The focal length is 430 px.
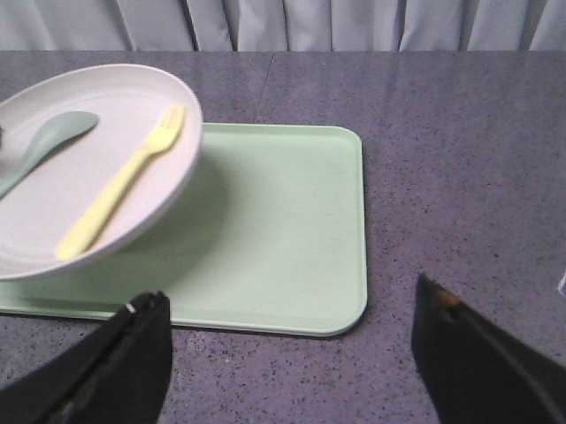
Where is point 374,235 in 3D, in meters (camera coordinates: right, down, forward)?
(0.083, 0.030, 0.383)

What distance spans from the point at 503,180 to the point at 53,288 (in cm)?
41.8

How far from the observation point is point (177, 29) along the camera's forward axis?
0.703 meters

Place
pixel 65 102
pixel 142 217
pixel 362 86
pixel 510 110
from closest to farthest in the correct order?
pixel 142 217
pixel 65 102
pixel 510 110
pixel 362 86

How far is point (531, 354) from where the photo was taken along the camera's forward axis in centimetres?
7.9

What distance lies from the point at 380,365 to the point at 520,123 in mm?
359

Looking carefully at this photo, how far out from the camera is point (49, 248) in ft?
1.110

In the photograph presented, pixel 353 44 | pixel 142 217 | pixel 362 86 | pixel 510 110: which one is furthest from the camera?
pixel 353 44

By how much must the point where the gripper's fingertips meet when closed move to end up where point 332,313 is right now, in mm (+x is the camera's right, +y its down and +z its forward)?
(35, 50, 206)

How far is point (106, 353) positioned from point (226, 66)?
0.617m

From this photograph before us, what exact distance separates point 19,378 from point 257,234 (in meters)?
0.202

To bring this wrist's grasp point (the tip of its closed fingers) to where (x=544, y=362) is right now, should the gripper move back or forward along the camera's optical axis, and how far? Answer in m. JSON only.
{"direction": "back", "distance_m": 0.041}

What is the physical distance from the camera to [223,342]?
1.022ft

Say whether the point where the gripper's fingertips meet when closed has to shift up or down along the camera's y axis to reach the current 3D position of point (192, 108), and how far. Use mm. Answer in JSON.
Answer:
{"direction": "up", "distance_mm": 113}

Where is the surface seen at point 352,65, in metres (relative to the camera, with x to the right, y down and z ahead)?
(0.106, -0.199, 0.640)

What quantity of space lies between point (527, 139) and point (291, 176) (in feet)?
0.871

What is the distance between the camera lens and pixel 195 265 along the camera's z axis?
36.3cm

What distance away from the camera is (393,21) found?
2.118 feet

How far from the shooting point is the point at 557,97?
21.48 inches

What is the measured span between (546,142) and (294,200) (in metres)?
0.288

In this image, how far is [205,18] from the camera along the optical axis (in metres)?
0.690

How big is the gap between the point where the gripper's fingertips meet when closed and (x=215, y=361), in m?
0.206

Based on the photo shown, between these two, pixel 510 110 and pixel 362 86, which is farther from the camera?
pixel 362 86

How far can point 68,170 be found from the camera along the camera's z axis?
1.305 feet

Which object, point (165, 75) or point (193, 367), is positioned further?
point (165, 75)

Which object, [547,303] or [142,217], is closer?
[142,217]

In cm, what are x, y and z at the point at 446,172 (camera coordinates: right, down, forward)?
(16.8, -3.0, 44.4)
